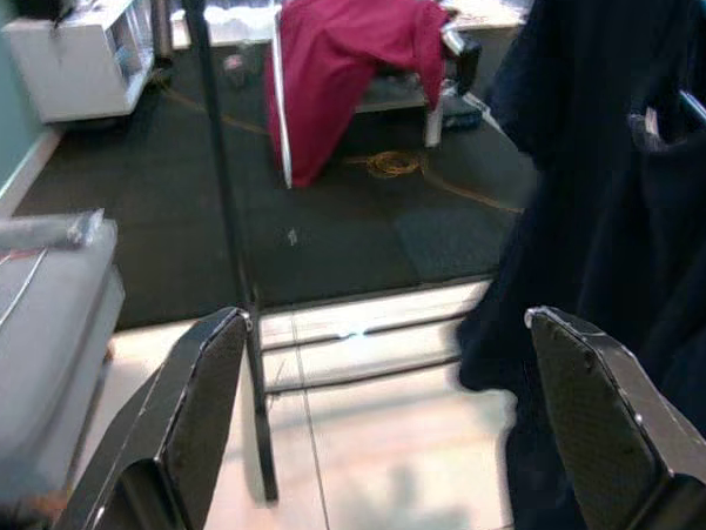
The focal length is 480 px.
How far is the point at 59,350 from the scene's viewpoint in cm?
67.8

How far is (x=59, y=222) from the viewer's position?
0.843m

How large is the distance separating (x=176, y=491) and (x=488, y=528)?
828 mm

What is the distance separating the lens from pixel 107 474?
0.065 metres

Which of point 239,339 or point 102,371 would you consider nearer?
point 239,339

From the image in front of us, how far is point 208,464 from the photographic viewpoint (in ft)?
0.260

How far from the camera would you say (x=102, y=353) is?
852 mm

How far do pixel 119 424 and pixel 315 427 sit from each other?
0.853 metres

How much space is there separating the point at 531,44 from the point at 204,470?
44.8 centimetres

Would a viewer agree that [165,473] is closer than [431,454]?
Yes

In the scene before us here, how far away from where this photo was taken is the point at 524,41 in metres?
0.424

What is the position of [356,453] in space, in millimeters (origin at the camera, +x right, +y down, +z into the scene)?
(6, 332, 844)

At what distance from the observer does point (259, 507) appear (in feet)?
2.545

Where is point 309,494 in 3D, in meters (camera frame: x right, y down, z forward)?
(-0.072, 0.381, 0.791)

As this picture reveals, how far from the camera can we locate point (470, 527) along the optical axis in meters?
0.761

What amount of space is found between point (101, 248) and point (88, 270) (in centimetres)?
6.2

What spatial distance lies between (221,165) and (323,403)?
529mm

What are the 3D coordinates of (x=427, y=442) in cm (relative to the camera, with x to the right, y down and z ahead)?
(13.3, 31.9, 85.9)

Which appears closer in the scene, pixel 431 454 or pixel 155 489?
pixel 155 489

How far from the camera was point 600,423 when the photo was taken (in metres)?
0.080

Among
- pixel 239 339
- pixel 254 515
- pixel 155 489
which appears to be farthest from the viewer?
pixel 254 515

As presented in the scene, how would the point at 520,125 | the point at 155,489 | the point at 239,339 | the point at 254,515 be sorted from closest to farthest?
the point at 155,489 < the point at 239,339 < the point at 520,125 < the point at 254,515

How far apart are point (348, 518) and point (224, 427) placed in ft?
2.539
